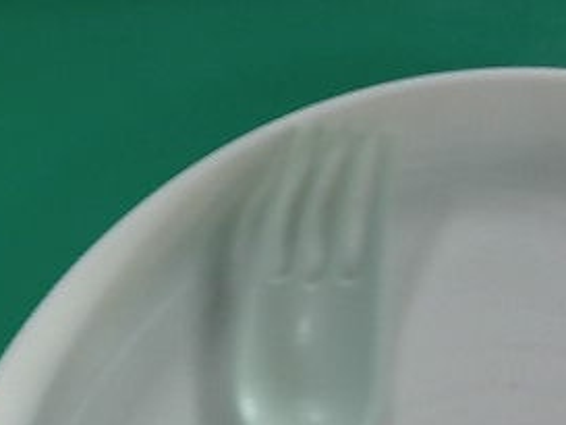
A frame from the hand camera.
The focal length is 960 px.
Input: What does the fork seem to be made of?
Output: It seems to be made of pale, slightly see-through plastic.
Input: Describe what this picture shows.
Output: A blurry close-up shows a pale greenish fork lying on a white plate, with a plain green surface behind it.
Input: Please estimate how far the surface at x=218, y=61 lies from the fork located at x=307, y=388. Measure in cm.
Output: approximately 5.9 cm
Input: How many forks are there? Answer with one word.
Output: One
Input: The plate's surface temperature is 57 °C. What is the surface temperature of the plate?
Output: 57 °C
